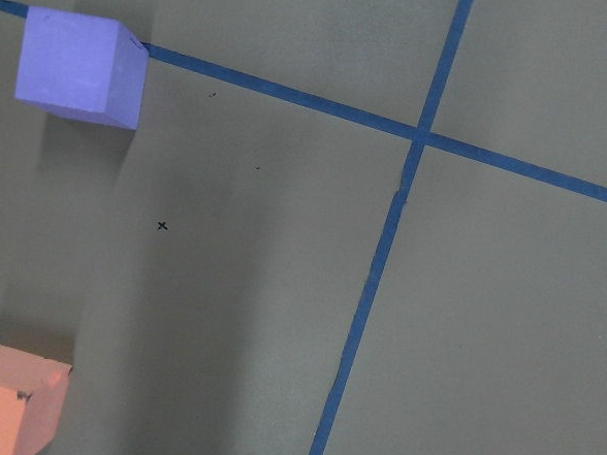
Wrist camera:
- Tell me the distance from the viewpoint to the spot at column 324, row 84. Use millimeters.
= 362
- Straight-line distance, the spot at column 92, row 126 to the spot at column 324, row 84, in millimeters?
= 180
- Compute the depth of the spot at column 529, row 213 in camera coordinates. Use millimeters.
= 366
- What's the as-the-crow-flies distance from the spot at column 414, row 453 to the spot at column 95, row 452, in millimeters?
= 248
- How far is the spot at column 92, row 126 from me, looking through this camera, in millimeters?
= 361
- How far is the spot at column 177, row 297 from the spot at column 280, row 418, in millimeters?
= 123
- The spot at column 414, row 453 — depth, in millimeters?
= 371
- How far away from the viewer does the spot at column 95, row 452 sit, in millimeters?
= 368
